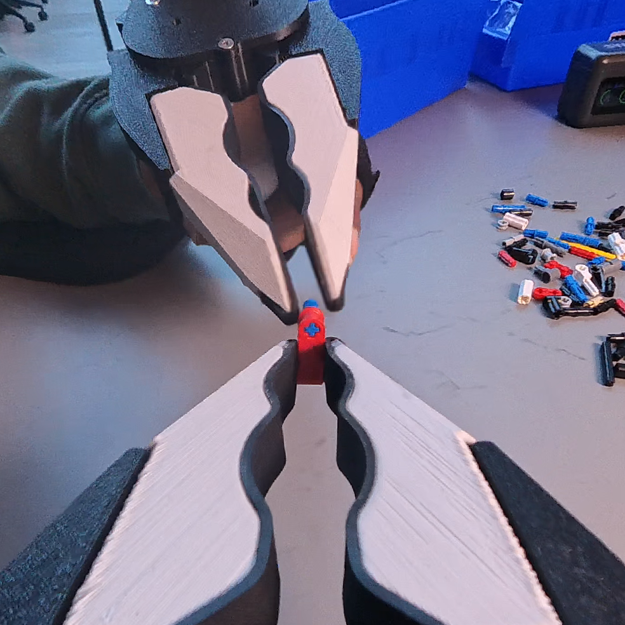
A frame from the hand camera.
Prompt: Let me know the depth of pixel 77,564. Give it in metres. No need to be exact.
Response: 0.07

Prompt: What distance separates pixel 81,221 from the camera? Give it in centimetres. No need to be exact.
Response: 35

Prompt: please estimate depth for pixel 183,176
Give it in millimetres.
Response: 179

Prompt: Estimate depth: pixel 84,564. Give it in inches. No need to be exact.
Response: 3

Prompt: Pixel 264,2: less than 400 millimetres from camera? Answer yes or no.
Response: yes

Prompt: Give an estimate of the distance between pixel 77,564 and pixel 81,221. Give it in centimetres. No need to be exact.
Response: 31

